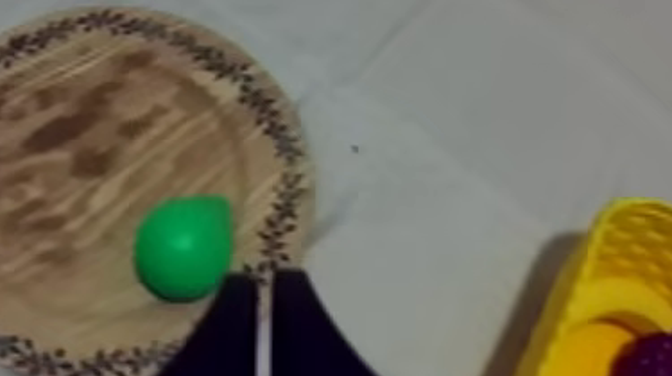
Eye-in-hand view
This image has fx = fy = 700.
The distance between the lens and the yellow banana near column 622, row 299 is 0.477m.
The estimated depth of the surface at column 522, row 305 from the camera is 0.503m.
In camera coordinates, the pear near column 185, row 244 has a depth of 0.410m.
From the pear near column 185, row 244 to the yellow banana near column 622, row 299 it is 0.311m.
